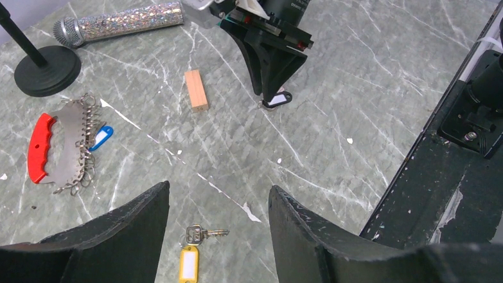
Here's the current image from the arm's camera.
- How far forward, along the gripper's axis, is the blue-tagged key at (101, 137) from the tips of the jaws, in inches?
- about 8.0 inches
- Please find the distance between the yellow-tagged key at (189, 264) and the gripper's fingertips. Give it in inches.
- about 8.4 inches
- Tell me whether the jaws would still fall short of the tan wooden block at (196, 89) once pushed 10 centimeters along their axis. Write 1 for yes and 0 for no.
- 1
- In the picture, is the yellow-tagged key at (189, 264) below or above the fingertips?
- below
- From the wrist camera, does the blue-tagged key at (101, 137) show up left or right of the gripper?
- left
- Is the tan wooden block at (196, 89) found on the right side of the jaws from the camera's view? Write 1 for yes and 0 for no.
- 0
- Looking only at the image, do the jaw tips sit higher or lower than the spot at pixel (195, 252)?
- higher
